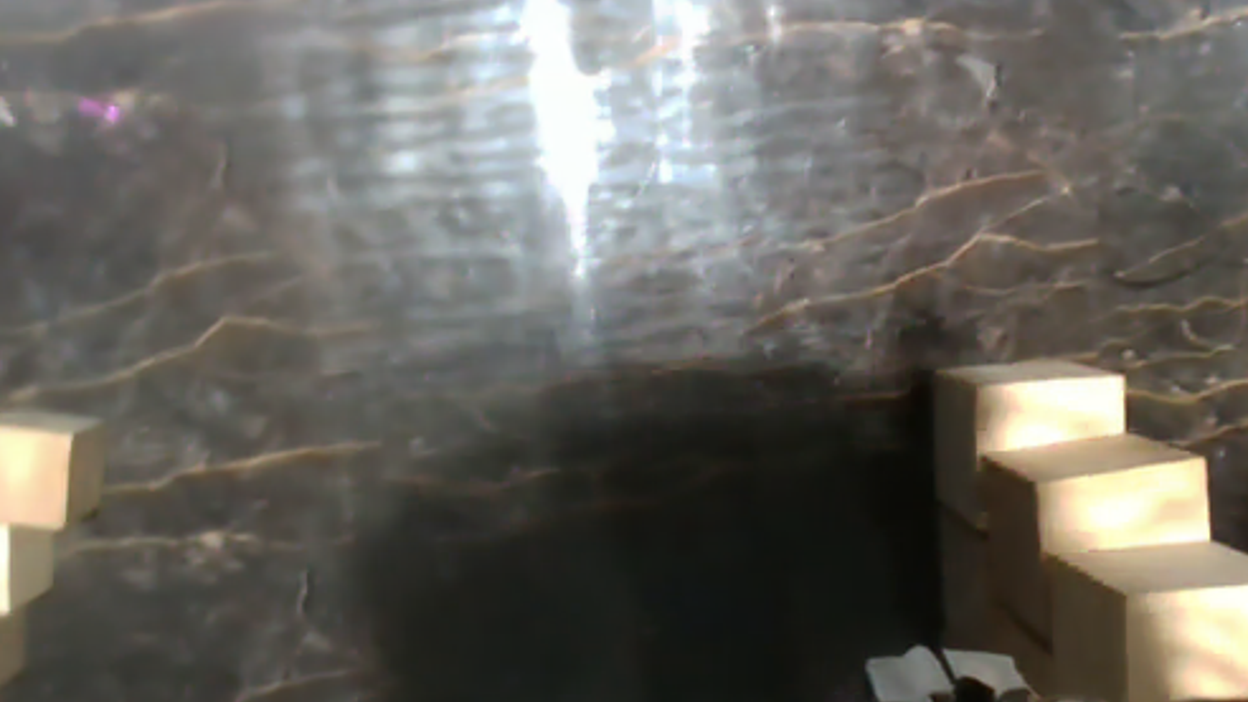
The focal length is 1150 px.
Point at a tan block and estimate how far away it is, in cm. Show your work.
Position in the image: (31, 449)
Opposite edges: (30, 525), (37, 413)
Size in the image = sqrt((37 - 30)^2 + (525 - 413)^2) = 112 px
Actual size ≈ 3.5 cm
Depth = focal length * actual size / size in the image = 1150 * 3.5 / 112 = 35.9 cm
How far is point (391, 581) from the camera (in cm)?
40.3
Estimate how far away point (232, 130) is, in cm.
37.1
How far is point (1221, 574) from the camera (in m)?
0.294
